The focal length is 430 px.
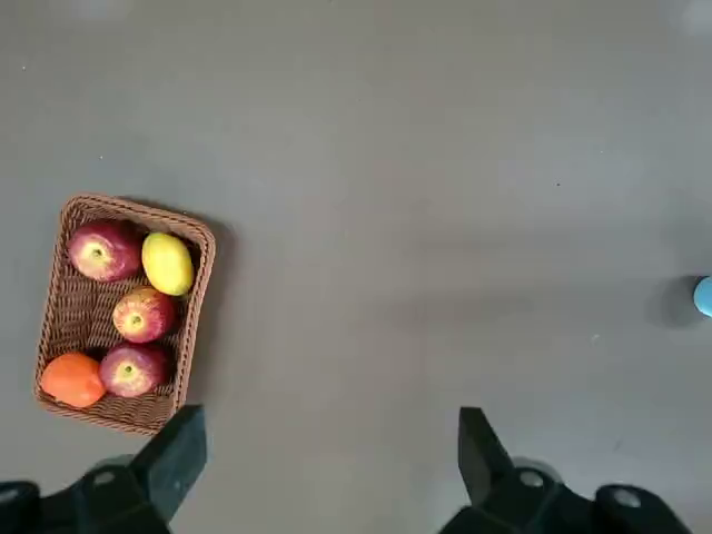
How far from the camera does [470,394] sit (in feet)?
2.07

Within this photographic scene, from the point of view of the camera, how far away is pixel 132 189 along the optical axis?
0.58 m

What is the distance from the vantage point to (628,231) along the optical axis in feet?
1.97

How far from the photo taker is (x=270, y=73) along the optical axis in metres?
0.57

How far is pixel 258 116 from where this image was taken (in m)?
0.57

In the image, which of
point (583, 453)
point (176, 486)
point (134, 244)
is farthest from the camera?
point (583, 453)

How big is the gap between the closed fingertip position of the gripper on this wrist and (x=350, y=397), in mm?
492

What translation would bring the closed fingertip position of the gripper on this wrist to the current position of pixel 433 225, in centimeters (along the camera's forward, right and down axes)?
(44.1, 11.2, -11.7)

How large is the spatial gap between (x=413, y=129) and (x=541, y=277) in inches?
10.74

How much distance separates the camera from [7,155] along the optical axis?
57.7cm

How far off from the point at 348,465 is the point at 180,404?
0.26m

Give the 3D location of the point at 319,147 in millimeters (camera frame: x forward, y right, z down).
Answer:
(581, -51, -169)

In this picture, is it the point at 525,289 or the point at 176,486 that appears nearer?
the point at 176,486

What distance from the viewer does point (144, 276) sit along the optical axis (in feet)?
1.95

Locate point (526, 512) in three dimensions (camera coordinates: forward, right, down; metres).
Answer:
(0.085, 0.033, 0.047)

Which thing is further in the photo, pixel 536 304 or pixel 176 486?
pixel 536 304

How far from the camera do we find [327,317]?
0.61 metres

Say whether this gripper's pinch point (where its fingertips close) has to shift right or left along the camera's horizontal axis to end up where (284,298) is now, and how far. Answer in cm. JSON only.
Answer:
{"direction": "left", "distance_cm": 9.5}

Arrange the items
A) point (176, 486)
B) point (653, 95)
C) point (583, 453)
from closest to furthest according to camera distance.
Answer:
point (176, 486) < point (653, 95) < point (583, 453)

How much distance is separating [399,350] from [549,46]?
45.8 cm

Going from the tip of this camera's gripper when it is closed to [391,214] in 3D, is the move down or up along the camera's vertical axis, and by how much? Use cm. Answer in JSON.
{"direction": "up", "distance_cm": 13.2}

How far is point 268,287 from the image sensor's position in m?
0.61

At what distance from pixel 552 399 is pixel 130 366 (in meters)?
0.59

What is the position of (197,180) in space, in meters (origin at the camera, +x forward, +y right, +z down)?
(0.585, -0.218, -0.126)

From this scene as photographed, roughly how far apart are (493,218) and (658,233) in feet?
0.77

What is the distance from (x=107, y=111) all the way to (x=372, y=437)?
585 mm

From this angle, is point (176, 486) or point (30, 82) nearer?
point (176, 486)
